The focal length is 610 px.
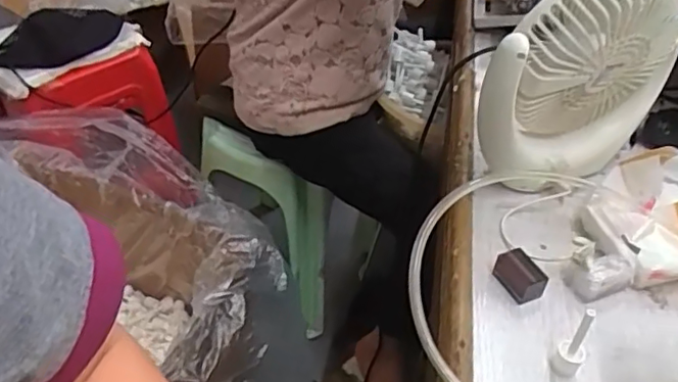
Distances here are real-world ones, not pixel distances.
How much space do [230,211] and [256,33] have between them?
270mm

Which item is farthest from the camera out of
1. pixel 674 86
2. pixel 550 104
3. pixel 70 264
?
pixel 674 86

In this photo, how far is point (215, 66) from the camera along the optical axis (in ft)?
4.814

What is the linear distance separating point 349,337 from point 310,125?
0.464 metres

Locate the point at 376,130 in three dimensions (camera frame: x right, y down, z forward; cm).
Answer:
(6.0, -9.9, 99.0)

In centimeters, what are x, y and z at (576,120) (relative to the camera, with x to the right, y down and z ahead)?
(22.9, -6.8, 58.8)

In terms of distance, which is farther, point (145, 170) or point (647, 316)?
point (145, 170)

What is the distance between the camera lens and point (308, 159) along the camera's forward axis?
0.982m

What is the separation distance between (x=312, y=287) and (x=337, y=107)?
0.435m

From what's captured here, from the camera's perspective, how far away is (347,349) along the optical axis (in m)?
1.191

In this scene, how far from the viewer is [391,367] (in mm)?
1101

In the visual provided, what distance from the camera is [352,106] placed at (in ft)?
3.184

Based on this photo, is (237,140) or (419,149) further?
(237,140)

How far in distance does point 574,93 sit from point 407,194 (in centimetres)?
40.8

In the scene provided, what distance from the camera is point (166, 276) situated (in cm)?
106.5

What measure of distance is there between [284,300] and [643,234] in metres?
0.544

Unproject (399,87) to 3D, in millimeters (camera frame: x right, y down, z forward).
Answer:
(106, -181, 1064)

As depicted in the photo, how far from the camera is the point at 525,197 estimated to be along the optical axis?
0.587 metres

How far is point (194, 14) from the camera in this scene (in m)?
1.461

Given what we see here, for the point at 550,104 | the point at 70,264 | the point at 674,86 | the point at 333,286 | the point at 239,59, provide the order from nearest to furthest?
the point at 70,264 < the point at 550,104 < the point at 674,86 < the point at 239,59 < the point at 333,286

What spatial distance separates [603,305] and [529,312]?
0.066m

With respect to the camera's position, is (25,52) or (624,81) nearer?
(624,81)

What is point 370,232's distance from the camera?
1.420m
